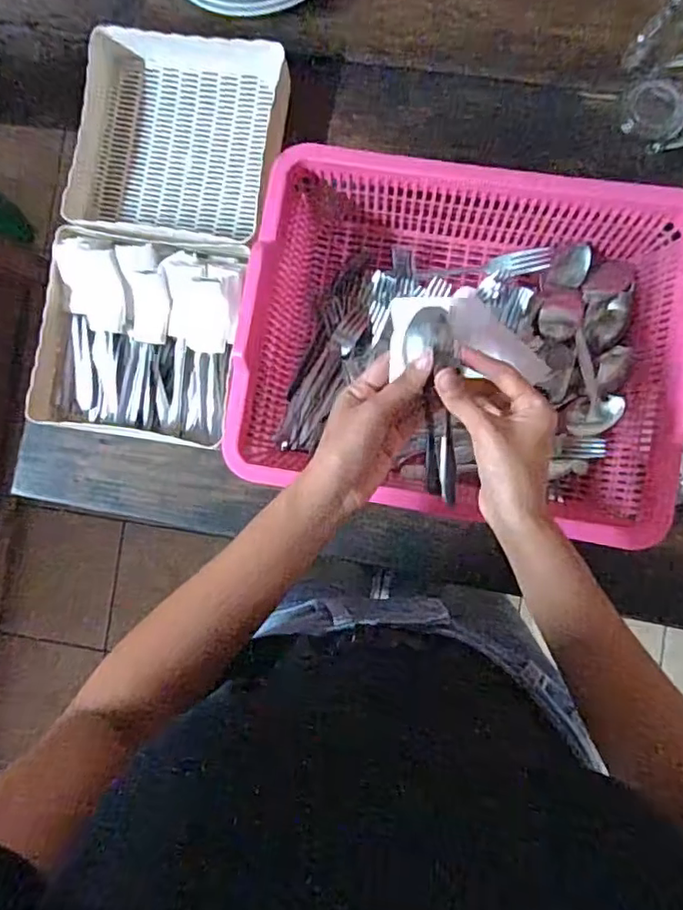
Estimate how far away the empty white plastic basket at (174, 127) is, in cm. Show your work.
Opposite edges: (196, 36), (159, 241)
Real span ~ 22.8 cm
Apparent span = sqrt((196 - 159)**2 + (241 - 36)**2) = 208 px
Focal length ~ 610 px
Depth = focal length * real span / apparent span = 610 * 22.8 / 208 = 66.9 cm
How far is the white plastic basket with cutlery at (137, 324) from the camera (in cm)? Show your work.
Opposite edges: (155, 242), (124, 434)
Real span ~ 20.6 cm
Apparent span = sqrt((155 - 124)**2 + (434 - 242)**2) = 194 px
Depth = focal length * real span / apparent span = 610 * 20.6 / 194 = 64.8 cm
